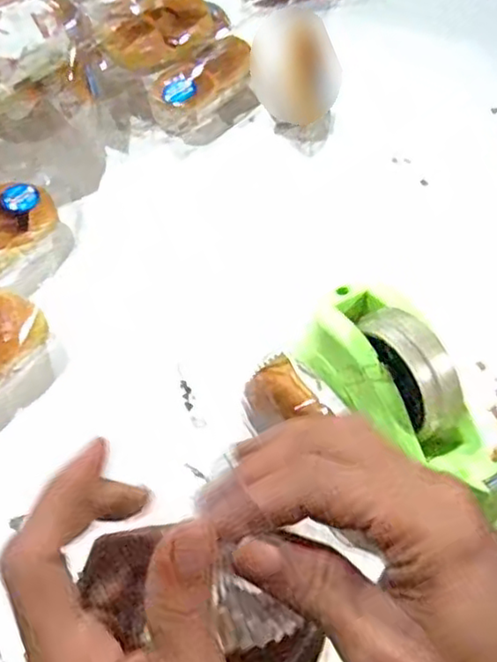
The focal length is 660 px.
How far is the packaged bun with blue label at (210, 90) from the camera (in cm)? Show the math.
Edge pixels: (150, 109), (250, 52)
Physical span ≈ 13.0 cm
Span in the image = √((250 - 150)² + (109 - 52)²) = 115 px
Depth = focal length · physical span / span in the image = 660 · 13.0 / 115 = 74.6 cm
